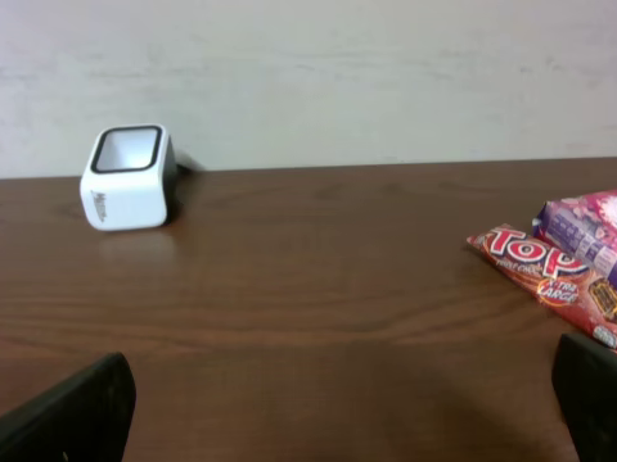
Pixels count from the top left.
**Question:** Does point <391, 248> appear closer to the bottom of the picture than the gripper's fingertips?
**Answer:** no

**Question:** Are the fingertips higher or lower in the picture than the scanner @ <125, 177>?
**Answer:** lower

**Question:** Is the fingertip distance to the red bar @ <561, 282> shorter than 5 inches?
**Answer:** no

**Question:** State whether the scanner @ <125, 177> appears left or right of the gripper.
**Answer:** left

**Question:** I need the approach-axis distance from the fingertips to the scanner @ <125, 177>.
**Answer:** 36 centimeters

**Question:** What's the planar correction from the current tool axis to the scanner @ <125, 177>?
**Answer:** left: 23 centimeters, down: 6 centimeters

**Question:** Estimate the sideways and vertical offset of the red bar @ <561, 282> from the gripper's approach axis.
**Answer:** right: 19 centimeters, down: 11 centimeters

